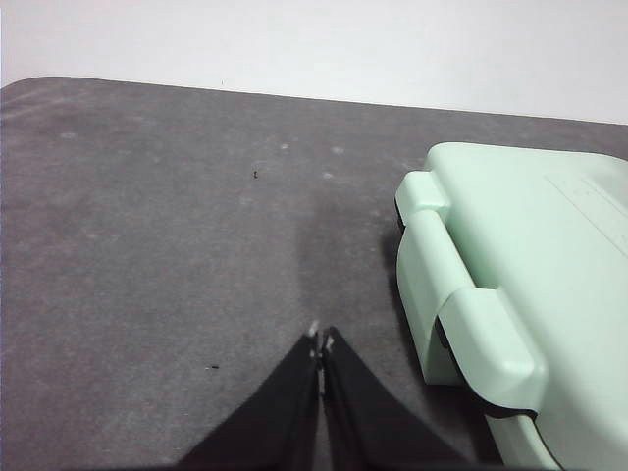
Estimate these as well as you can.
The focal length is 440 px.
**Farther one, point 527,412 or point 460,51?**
Point 460,51

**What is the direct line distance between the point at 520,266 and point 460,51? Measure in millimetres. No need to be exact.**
544 mm

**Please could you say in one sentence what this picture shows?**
The picture shows a pale green, smooth-looking object resting at the right of a dark grey surface, with dark gripper tips at the bottom.

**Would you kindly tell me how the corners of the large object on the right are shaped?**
Its corners are smoothly rounded.

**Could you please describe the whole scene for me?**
A dark grey, slightly speckled surface fills most of the view, with a plain white area behind it. On the right is a pale mint-green object with rounded edges and a raised section along its left side. The dark, pointed tips of what looks like the gripper reach in from the bottom centre.

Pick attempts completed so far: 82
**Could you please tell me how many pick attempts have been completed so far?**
So far, 82 pick attempts have been completed.

